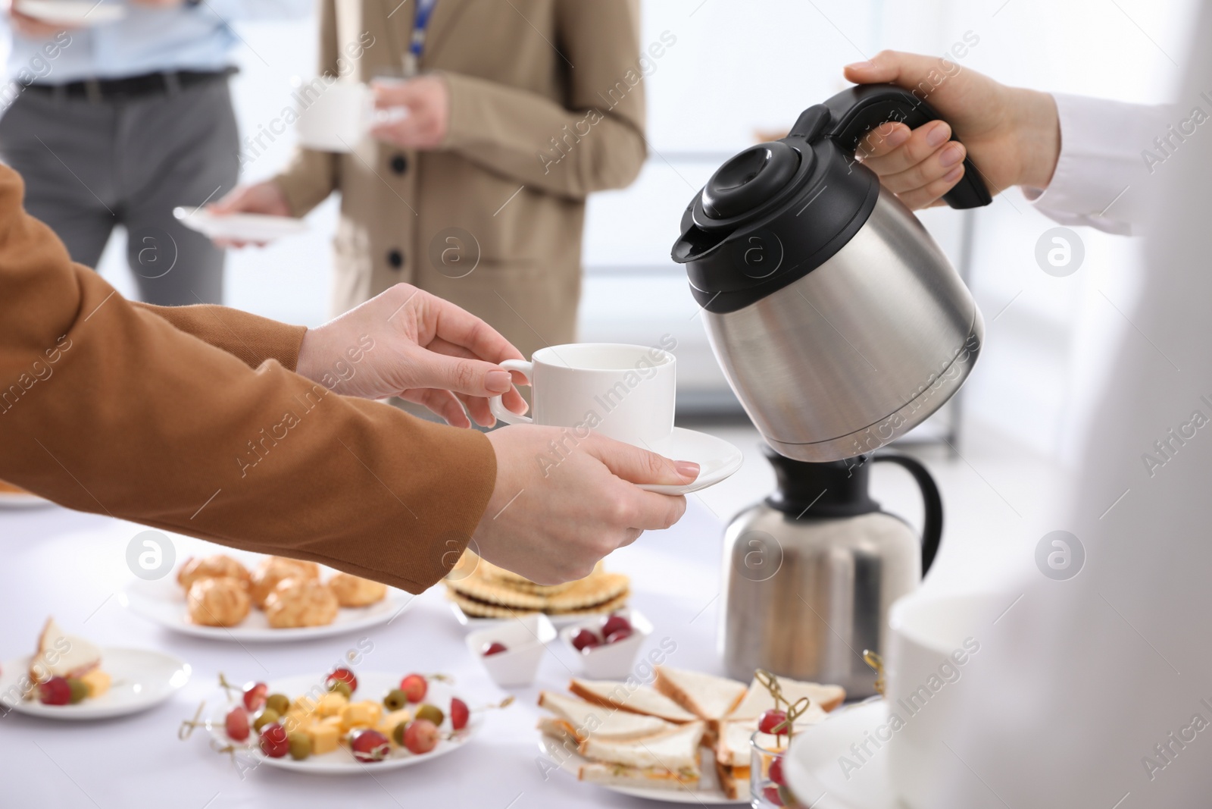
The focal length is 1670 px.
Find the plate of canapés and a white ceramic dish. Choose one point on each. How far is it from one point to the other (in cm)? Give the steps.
Plate of canapés: pixel (345, 721), depth ≈ 119.7 cm
White ceramic dish: pixel (252, 626), depth ≈ 139.6 cm
Gap in the image plane ≈ 11.6 cm
Depth gap = 139.6 − 119.7 = 19.9 cm
Total distance = √(gap in the image plane² + depth gap²) = √(11.6² + 19.9²) = 23.0 cm
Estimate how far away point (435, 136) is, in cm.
183.7
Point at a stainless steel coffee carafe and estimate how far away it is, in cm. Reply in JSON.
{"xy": [829, 285], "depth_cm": 99.8}
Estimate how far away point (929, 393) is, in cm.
101.9
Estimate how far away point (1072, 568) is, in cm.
79.1
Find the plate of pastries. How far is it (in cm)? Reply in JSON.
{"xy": [262, 600], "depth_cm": 143.6}
